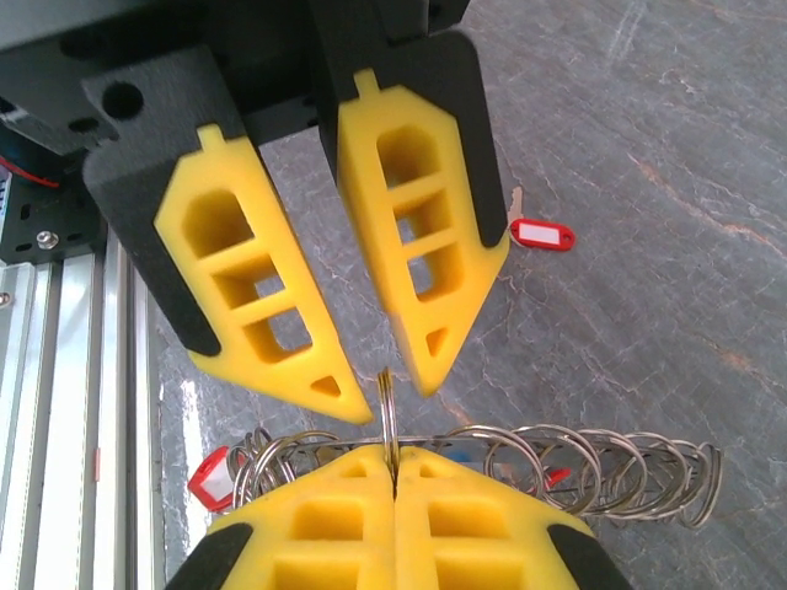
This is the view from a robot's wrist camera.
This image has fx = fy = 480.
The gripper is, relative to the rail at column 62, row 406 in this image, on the right.
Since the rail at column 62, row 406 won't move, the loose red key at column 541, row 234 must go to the left in the image to meet it.
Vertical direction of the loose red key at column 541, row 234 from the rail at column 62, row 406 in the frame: up
